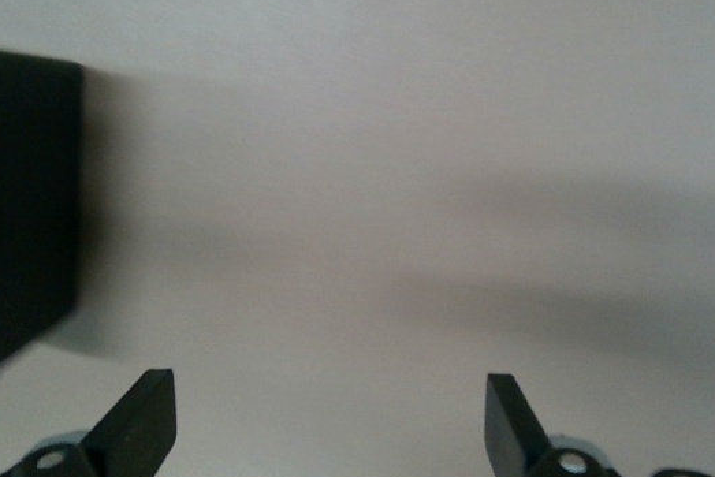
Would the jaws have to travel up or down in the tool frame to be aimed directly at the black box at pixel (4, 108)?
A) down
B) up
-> B
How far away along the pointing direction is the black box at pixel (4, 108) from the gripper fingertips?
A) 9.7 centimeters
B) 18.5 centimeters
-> B
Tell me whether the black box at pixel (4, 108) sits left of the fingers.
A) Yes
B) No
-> A
